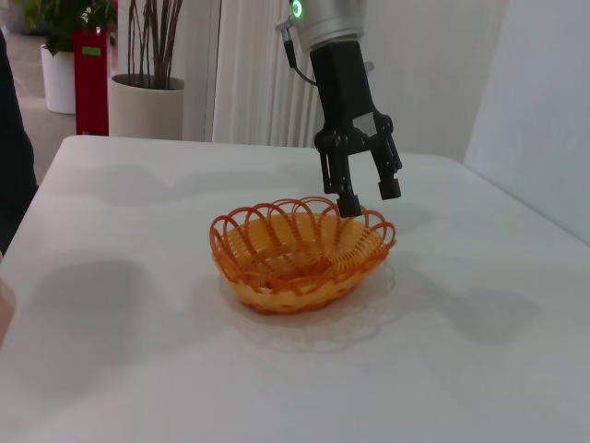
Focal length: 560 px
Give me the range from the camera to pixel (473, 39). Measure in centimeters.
103.8 centimeters

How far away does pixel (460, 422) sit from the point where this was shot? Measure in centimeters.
35.1 centimeters

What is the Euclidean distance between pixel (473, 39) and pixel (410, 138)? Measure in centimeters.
29.8 centimeters

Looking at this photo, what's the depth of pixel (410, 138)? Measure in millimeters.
1291 millimeters

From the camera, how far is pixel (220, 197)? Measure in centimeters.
65.4 centimeters

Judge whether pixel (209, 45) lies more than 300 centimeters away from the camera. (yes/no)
no

